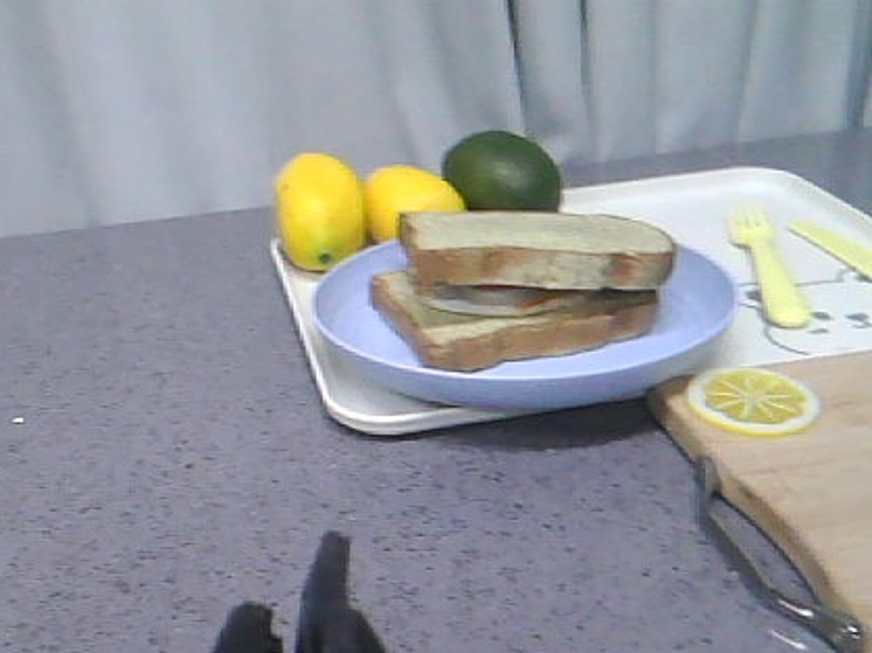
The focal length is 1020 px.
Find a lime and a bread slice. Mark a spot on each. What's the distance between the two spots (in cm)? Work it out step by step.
Lime: pixel (502, 171), depth ~ 66.4 cm
Bread slice: pixel (446, 340), depth ~ 52.0 cm
Difference in the image plane ~ 13.6 cm
Depth difference = 66.4 - 52.0 = 14.4 cm
Distance = sqrt(difference in the image plane**2 + depth difference**2) = sqrt(13.6**2 + 14.4**2) = 19.8 cm
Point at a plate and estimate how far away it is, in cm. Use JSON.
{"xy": [696, 298], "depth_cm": 55.2}
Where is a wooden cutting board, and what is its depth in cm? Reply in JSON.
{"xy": [862, 495], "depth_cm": 42.1}
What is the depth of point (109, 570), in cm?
44.3
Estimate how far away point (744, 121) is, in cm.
83.7
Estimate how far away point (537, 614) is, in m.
0.400
